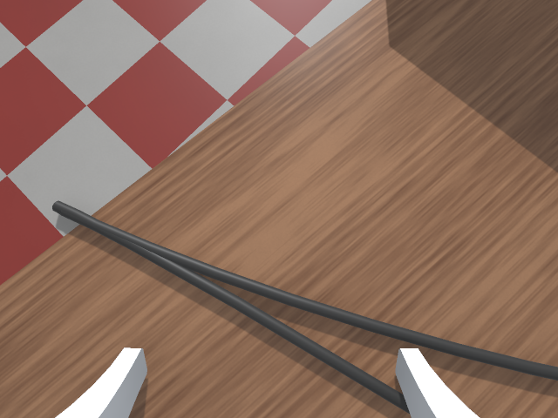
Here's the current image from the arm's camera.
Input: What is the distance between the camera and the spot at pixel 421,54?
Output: 0.152 metres
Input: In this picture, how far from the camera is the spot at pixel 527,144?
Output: 0.142 metres
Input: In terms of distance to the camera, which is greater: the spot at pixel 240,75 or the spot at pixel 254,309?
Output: The spot at pixel 240,75
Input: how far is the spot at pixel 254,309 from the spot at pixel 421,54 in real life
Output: 0.137 metres
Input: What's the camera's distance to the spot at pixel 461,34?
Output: 0.154 metres
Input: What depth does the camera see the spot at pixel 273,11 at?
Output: 0.159 metres
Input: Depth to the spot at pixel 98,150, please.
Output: 0.145 metres
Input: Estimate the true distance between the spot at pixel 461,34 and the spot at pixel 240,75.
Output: 0.106 metres
